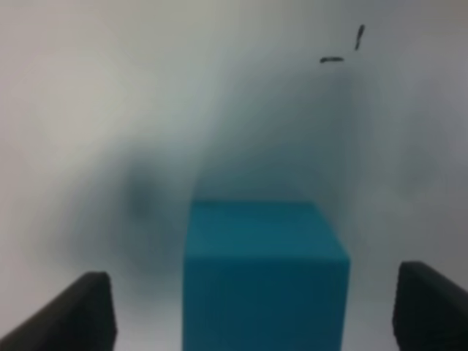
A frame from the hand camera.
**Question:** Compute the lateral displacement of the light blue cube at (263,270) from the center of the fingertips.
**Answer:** Right 0.003m.

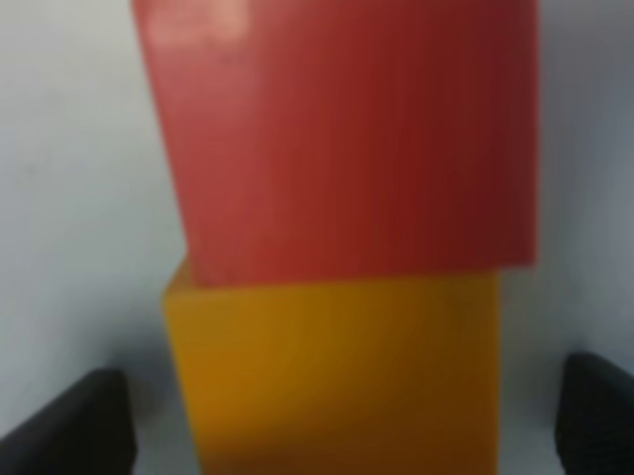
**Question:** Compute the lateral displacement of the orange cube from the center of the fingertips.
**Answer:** Left 0.002m.

